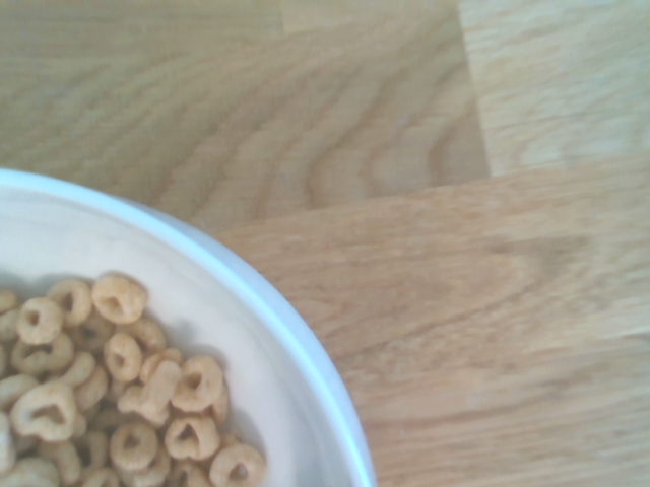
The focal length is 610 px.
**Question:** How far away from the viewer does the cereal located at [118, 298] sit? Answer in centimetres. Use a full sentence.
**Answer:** Measured from the camera, the cereal located at [118, 298] is 15.3 centimetres away.

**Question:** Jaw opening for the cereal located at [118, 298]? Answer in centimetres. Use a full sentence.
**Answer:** The breadth of the cereal located at [118, 298] is about 1.3 centimetres.

